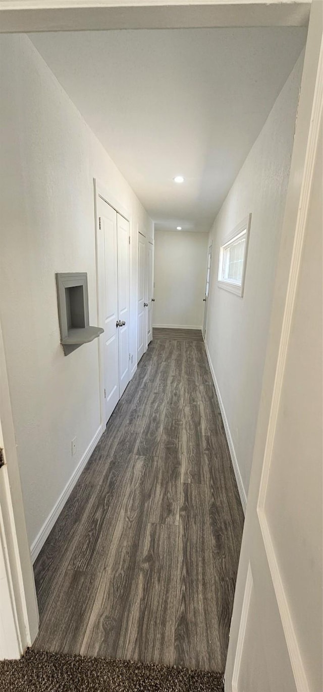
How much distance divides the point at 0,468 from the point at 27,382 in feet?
1.57

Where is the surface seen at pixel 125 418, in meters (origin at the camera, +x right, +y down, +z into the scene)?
(-0.36, 0.74, 2.89)

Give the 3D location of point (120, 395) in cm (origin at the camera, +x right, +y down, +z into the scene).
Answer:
(-48, 58, 329)

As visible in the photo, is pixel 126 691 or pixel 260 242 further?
pixel 260 242

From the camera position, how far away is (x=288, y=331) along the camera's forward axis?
0.63 m

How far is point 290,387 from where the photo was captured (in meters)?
0.61

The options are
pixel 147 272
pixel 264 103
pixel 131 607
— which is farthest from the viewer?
pixel 147 272

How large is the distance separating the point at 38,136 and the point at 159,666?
228 cm

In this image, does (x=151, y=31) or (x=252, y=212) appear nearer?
(x=151, y=31)

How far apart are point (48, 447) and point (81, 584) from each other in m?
0.66

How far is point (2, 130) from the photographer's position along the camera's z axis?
1.04 meters

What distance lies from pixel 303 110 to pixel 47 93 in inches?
52.8

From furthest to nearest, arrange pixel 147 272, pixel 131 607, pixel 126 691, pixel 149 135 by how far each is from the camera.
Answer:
pixel 147 272 → pixel 149 135 → pixel 131 607 → pixel 126 691

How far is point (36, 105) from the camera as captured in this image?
127 centimetres

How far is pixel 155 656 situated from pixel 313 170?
1693 millimetres

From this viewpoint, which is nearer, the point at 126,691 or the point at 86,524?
the point at 126,691

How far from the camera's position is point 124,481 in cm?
203

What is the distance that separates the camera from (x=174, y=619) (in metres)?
1.24

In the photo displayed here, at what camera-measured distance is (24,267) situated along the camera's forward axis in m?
1.25

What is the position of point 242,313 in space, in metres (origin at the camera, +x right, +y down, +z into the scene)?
(0.63, -0.26, 2.21)

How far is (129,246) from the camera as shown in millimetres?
3383

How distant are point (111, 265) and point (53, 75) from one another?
1380 mm

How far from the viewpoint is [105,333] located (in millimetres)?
2566
